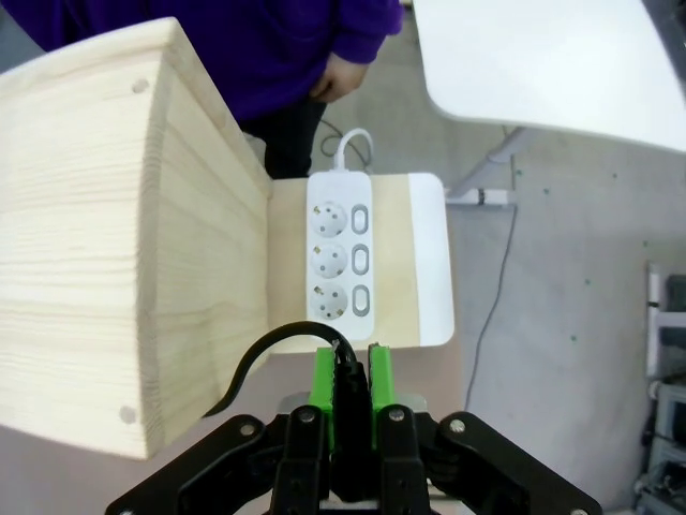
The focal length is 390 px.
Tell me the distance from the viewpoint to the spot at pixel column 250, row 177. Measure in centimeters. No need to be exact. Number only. 35
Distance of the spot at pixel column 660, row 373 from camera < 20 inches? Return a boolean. False
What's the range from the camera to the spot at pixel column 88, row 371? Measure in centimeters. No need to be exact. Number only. 13
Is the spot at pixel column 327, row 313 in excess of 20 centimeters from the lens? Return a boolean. True
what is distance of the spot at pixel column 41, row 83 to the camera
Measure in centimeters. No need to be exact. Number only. 14
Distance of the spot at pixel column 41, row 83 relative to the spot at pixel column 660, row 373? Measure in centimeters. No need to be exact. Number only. 215
